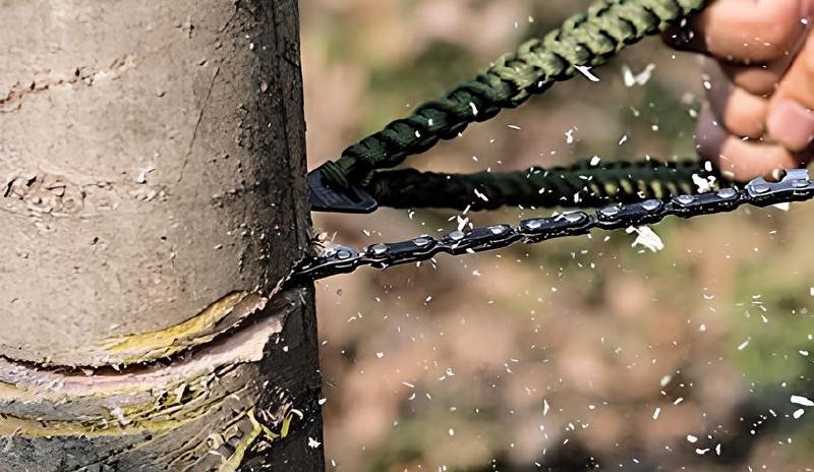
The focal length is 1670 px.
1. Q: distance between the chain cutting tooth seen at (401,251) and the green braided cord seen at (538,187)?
approximately 16.0 centimeters
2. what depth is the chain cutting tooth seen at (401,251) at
approximately 44.3 centimeters
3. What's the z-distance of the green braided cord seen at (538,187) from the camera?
approximately 59.4 centimeters
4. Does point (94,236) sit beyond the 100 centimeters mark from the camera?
no
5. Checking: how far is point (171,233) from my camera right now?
approximately 38.8 centimeters
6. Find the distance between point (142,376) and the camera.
approximately 40.2 centimeters
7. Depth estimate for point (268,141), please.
approximately 39.6 centimeters
